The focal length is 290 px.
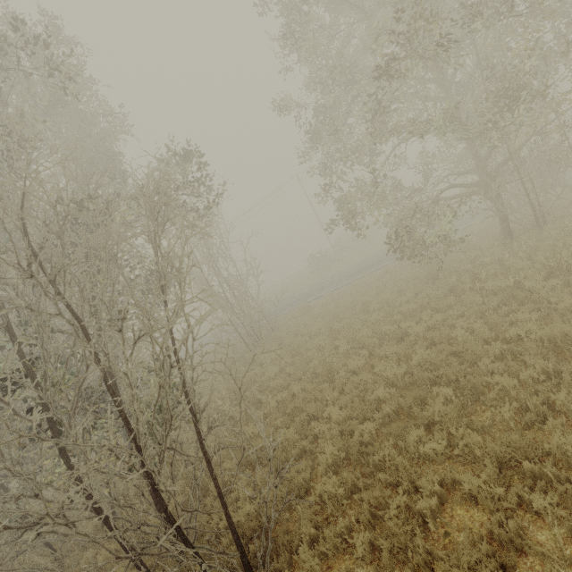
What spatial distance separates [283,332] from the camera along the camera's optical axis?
18.0m

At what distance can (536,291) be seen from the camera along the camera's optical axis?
8367 mm

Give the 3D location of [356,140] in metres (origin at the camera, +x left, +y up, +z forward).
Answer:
(-3.29, 6.82, 13.42)

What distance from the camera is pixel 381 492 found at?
508cm

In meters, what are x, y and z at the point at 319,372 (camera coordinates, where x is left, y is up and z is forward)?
(-1.22, -3.15, 10.43)

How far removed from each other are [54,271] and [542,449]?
7782 millimetres

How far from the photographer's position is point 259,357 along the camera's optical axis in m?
15.5

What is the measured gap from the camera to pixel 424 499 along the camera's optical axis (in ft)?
15.3

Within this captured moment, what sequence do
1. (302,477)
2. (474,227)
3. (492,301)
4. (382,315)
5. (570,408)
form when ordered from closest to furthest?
(570,408)
(302,477)
(492,301)
(382,315)
(474,227)

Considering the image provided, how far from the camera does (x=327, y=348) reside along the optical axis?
474 inches

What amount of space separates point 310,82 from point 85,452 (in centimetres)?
1679

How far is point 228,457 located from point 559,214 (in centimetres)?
1711

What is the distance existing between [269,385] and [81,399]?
645cm

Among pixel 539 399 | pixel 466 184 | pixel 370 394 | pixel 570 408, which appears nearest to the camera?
pixel 570 408

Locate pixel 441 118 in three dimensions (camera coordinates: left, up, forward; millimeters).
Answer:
(-4776, 5132, 8758)

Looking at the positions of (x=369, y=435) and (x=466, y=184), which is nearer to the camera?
(x=369, y=435)

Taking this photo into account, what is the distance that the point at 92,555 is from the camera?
748 centimetres

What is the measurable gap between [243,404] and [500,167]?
14.5 m

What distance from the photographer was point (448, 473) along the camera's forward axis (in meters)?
4.84

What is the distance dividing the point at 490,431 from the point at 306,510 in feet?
12.4

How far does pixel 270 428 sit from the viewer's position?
874 centimetres

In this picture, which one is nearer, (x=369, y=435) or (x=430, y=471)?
(x=430, y=471)
